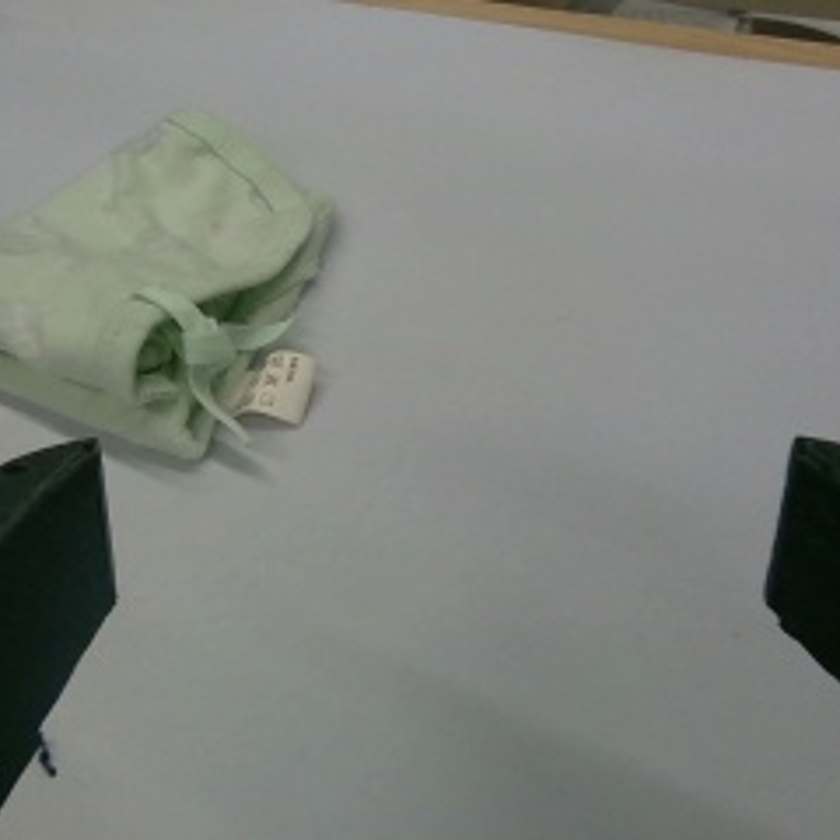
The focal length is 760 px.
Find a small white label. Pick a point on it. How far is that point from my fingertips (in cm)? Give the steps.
Where the fingertips would meet: pixel (433, 463), depth ≈ 11.2 cm
Small white label: pixel (281, 386), depth ≈ 20.0 cm
Forward = object depth − fingertip depth = 20.0 − 11.2 = 8.8 cm
Right of the fingertips ≈ -3.3 cm
Down from the fingertips ≈ -1.5 cm
Distance = √(forward² + right² + down²) = √(8.8² + (-3.3)² + (-1.5)²) = 9.5 cm
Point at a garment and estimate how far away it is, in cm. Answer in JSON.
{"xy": [106, 292], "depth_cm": 19.0}
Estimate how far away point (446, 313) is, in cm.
22.5
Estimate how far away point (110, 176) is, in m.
0.258
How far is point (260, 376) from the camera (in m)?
0.204
